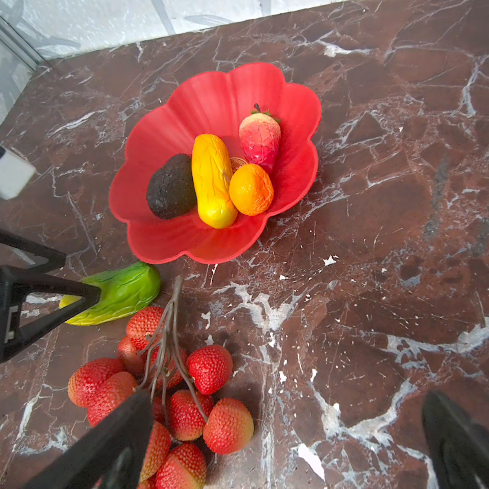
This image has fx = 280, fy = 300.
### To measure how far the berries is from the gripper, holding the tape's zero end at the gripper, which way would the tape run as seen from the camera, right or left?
left

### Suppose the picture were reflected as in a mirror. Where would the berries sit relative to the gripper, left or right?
right

